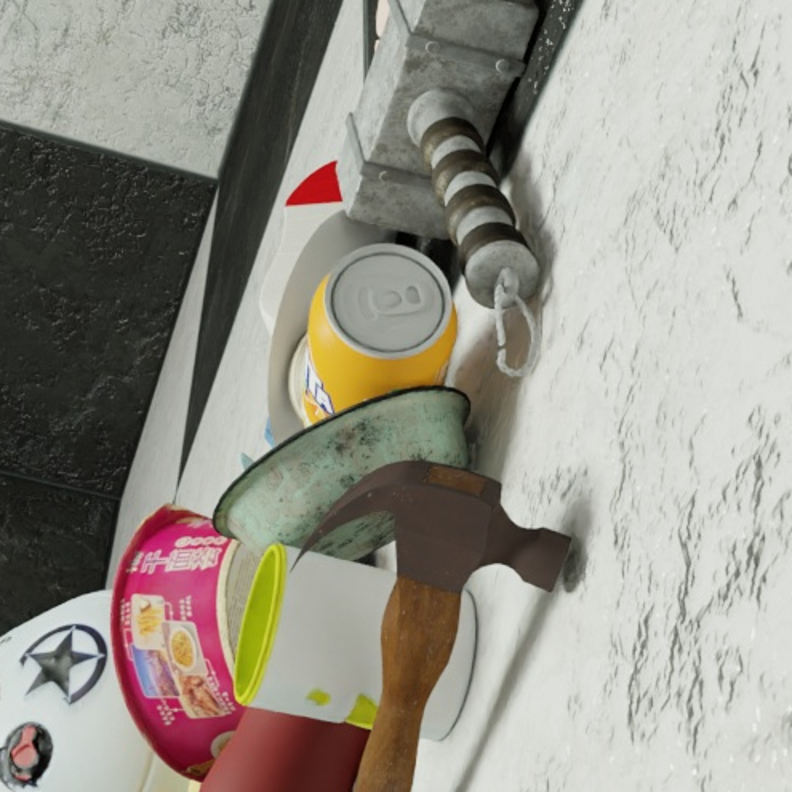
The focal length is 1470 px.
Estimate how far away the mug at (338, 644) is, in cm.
75.5
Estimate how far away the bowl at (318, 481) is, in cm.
80.6
